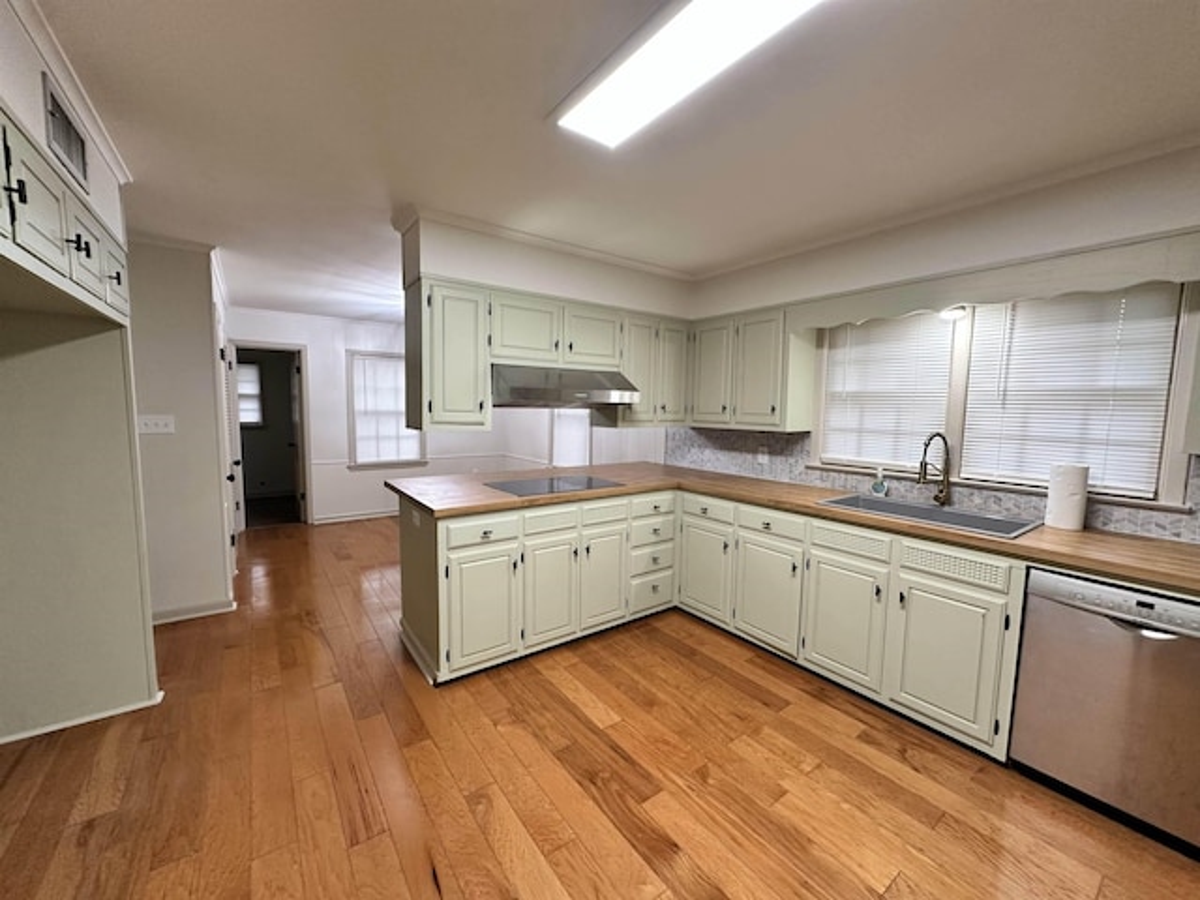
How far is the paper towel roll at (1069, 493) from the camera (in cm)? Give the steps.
Edges: (1070, 464), (1063, 530)
Physical size: about 29.8 cm
Size in pixels = sqrt((1070 - 1063)^2 + (530 - 464)^2) = 66 px
Focal length: about 490 px
Depth = focal length * physical size / size in pixels = 490 * 29.8 / 66 = 221.2 cm
